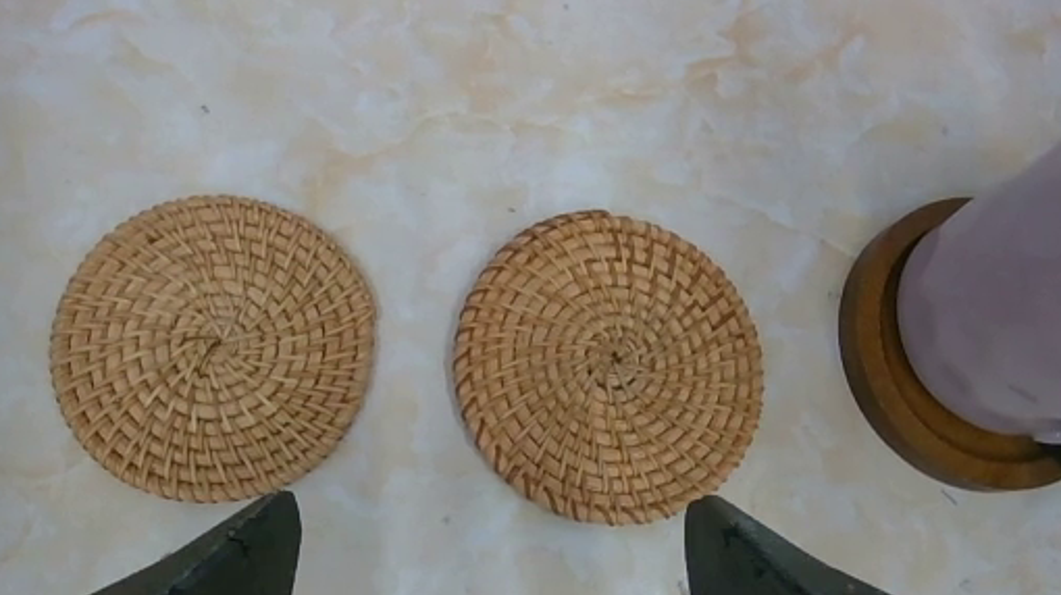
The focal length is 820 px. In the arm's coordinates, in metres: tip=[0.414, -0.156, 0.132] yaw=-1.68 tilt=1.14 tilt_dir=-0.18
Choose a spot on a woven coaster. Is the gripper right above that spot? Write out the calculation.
Woven coaster: pixel (211, 348)
Going straight down, the gripper lands at: (443, 564)
Offset right in the image: about -0.074 m
Offset up in the image: about 0.064 m
Image right, in the arm's axes = (cos(yaw), sin(yaw)) = (cos(-1.68), sin(-1.68)) = (-0.109, -0.994)
Image up, in the arm's axes = (-sin(yaw), cos(yaw)) = (0.994, -0.109)
Move = offset right * image right + offset up * image up = -0.074 * (-0.109, -0.994) + 0.064 * (0.994, -0.109) = (0.072, 0.067) m
Goal = tip + move = (0.414, -0.156) + (0.072, 0.067) = (0.486, -0.089) m
Length of the move = sqrt(0.072^2 + 0.067^2) = 0.098 m
Lined up (within 0.02 m)? 0.098 >= 0.02, so no
